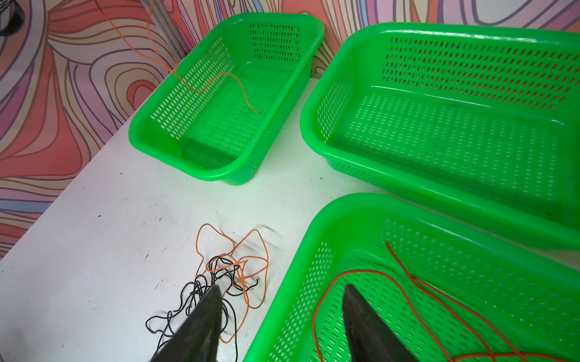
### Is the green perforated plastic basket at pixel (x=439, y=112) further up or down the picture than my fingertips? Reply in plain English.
The green perforated plastic basket at pixel (x=439, y=112) is further up in the picture.

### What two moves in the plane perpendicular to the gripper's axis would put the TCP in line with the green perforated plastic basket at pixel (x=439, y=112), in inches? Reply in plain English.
The alignment correction needed for the green perforated plastic basket at pixel (x=439, y=112) in gripper coordinates is 11.1 in to the right and 1.1 in up.

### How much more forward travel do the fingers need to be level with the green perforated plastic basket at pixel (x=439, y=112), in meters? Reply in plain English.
Counting only the direction the gripper points, the green perforated plastic basket at pixel (x=439, y=112) is ahead of the jaw tips by 0.295 m.

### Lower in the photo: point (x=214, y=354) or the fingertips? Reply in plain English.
Point (x=214, y=354) is lower in the photo.

